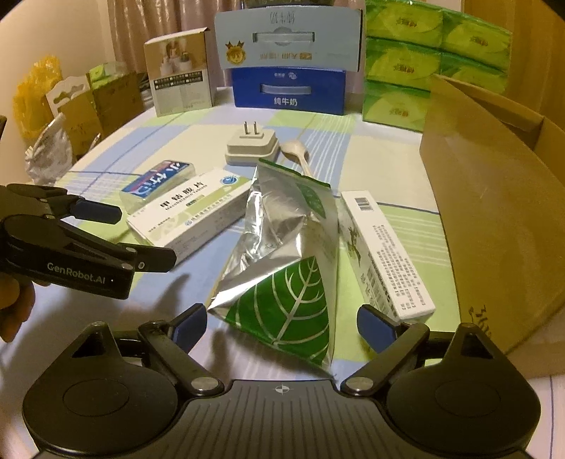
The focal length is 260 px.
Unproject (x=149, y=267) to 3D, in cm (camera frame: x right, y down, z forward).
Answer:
(-9.3, 1.6, 17.0)

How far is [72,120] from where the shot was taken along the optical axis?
2.677 ft

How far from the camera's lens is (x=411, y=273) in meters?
0.15

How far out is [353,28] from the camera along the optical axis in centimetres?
31.8

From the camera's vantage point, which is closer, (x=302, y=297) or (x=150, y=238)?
(x=302, y=297)

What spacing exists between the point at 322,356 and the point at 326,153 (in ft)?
0.90

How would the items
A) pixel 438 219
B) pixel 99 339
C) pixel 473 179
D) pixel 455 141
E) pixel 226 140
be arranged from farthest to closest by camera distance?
pixel 226 140 > pixel 438 219 > pixel 455 141 > pixel 473 179 > pixel 99 339

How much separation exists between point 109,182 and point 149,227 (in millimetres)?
193

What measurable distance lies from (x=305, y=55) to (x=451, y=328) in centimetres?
46.1

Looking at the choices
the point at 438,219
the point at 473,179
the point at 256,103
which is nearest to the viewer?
the point at 473,179

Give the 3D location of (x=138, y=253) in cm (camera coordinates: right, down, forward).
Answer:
(-9.6, 0.6, 15.9)

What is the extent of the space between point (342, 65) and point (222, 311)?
0.44 meters

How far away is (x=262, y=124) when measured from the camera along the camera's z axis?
1.372ft

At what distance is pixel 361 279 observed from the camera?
0.617 ft

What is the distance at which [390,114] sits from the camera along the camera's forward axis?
39.8 cm

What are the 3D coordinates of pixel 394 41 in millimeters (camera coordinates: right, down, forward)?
(181, -327, 303)

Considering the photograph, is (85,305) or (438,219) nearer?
(85,305)

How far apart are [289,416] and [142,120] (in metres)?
0.64

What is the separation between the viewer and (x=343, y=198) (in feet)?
0.70

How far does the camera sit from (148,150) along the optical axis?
38.2 cm

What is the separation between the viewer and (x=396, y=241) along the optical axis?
173 millimetres

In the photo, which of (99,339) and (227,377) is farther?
(227,377)

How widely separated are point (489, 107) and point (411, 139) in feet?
0.50
